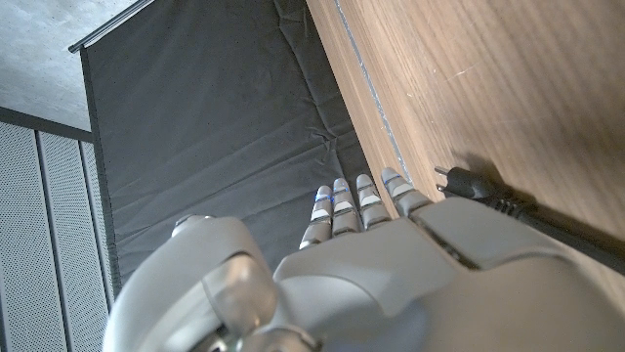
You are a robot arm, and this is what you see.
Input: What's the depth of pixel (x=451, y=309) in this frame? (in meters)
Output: Roughly 0.048 meters from the viewpoint.
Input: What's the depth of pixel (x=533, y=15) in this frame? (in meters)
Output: Roughly 0.094 meters from the viewpoint.
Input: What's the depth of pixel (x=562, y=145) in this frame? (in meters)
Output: Roughly 0.100 meters from the viewpoint.
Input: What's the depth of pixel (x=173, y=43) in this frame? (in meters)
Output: Roughly 0.758 meters from the viewpoint.
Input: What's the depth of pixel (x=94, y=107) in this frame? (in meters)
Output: Roughly 0.795 meters from the viewpoint.
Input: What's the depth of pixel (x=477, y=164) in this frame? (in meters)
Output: Roughly 0.163 meters from the viewpoint.
